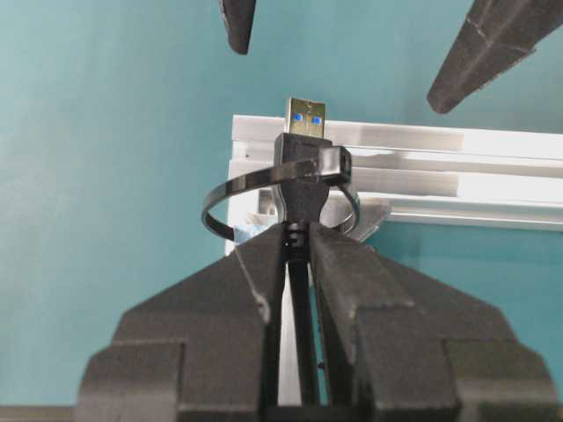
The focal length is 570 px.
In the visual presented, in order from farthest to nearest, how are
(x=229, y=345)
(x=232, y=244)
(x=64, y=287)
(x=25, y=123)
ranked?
(x=25, y=123)
(x=64, y=287)
(x=232, y=244)
(x=229, y=345)

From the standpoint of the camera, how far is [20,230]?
227 millimetres

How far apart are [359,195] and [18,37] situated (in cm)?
17.2

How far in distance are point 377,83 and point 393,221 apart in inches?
2.61

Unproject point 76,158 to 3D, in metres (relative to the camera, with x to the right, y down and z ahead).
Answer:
(-0.084, -0.025, 0.239)

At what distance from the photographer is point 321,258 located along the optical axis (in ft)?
0.426

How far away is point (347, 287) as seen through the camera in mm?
105

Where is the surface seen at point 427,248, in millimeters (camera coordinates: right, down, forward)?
(60, 12, 229)

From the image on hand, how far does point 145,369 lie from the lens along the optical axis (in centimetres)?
7.8

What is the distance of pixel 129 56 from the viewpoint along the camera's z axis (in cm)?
25.6

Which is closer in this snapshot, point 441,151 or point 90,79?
point 441,151

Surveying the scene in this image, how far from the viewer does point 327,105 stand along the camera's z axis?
251 mm

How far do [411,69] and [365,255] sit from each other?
0.163 metres

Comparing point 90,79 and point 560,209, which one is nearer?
point 560,209

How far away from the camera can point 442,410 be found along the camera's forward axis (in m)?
0.078

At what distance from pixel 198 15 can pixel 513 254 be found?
17.4cm

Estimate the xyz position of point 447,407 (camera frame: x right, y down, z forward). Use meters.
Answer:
(0.023, 0.026, 0.078)

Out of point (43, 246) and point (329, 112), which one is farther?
point (329, 112)

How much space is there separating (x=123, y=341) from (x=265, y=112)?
0.595ft

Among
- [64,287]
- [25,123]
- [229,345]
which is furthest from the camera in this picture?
[25,123]

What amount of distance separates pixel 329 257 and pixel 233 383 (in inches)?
2.02

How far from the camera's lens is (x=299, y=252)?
15.0cm

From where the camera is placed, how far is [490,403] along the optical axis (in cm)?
7.8
